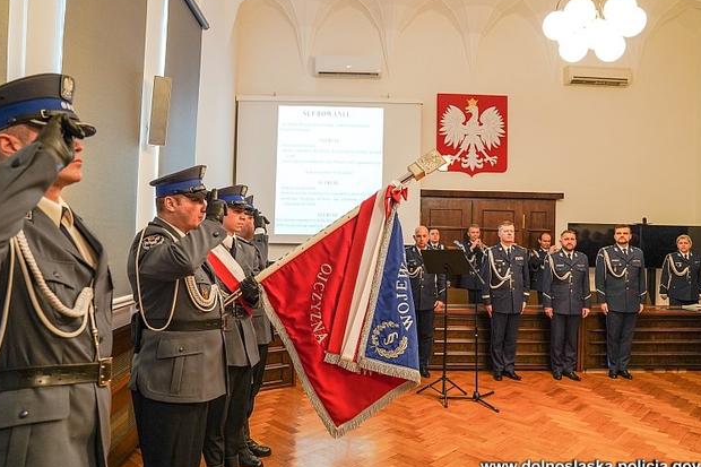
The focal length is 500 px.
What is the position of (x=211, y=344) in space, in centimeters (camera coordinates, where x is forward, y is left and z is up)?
(185, 52, -41)

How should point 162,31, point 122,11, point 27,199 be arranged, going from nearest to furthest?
point 27,199, point 122,11, point 162,31

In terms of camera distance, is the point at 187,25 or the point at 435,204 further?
the point at 435,204

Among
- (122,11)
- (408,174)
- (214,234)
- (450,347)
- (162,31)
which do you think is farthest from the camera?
(450,347)

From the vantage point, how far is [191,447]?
5.72ft

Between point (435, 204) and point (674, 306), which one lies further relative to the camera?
point (435, 204)

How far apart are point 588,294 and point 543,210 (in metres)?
2.39

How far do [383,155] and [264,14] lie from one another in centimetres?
282

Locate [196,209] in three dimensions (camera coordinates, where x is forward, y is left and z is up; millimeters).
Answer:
(1888, 589, 91)

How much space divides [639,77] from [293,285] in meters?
7.78

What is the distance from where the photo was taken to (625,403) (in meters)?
4.35

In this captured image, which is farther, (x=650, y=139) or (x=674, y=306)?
(x=650, y=139)

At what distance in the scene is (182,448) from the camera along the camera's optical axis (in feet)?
5.61

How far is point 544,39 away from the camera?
767 centimetres

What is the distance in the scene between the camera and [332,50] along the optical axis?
755 cm

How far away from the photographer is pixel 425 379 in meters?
5.12

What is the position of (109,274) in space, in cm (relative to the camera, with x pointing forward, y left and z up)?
(123, 60, -10)

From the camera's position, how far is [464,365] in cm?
545

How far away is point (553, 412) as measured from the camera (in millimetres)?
4052

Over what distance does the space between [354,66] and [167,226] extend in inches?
241

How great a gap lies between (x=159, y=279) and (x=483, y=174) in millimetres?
6541

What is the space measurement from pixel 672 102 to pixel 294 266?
26.0 feet

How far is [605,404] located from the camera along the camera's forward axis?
4.31 meters
